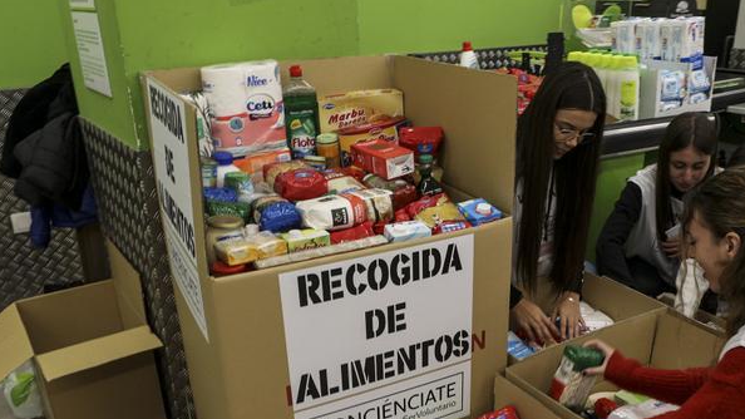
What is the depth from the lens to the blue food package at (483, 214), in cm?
183.2
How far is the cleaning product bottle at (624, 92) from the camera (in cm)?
314.5
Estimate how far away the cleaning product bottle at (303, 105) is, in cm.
203.9
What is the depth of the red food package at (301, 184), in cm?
175.6
